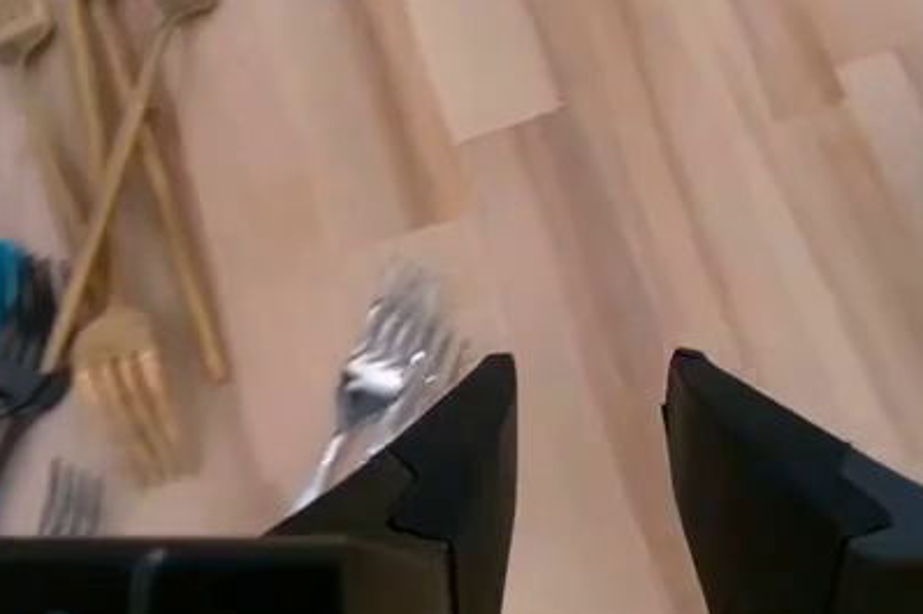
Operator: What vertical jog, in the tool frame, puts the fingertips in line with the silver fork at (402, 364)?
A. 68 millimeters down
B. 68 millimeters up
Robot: A. 68 millimeters down
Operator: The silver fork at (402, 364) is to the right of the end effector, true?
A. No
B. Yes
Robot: A. No
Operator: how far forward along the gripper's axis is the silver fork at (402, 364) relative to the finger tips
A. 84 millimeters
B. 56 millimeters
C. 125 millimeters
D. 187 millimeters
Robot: C. 125 millimeters
